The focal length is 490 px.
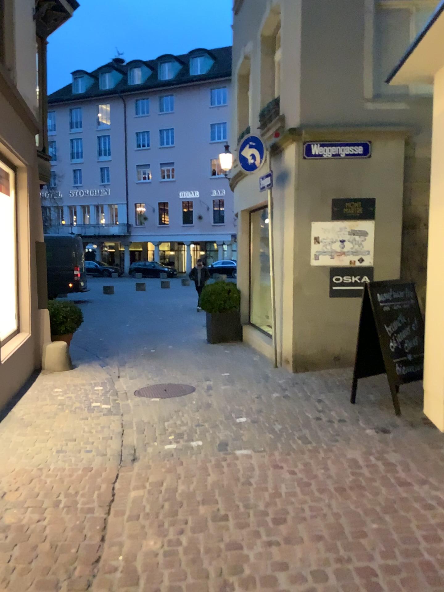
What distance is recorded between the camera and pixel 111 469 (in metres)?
3.47

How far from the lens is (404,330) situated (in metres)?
4.82

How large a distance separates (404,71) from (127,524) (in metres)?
4.04

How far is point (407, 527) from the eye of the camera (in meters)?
2.55

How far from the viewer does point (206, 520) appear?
2.69m

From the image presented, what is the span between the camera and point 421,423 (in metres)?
4.25

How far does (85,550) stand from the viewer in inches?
96.0

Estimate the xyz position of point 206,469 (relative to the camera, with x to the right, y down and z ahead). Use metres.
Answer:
(-0.11, 1.26, 3.42)

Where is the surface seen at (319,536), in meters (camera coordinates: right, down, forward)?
(0.50, 1.26, 2.48)

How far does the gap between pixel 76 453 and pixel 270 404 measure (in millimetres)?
1920

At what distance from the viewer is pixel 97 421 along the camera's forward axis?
4.54m

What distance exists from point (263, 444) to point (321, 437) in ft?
1.61

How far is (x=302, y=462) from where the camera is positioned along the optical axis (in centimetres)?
347

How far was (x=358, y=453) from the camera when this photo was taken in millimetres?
3609

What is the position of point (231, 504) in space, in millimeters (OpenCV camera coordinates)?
(60, 1265, 2877)
